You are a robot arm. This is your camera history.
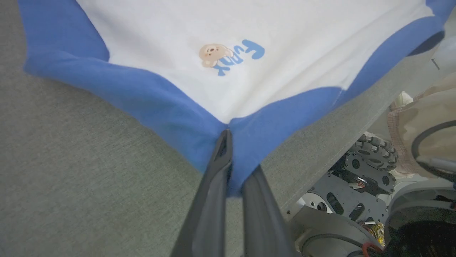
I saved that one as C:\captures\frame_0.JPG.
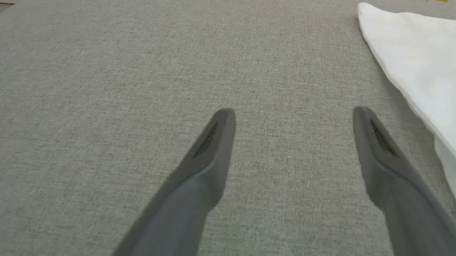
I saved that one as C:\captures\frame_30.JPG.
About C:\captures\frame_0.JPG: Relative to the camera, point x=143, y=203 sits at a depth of 14.1 cm.
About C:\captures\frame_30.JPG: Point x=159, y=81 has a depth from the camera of 23.0 cm.
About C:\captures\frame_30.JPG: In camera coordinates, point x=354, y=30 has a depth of 25.9 cm.
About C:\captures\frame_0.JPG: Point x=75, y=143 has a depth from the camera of 13.7 cm.
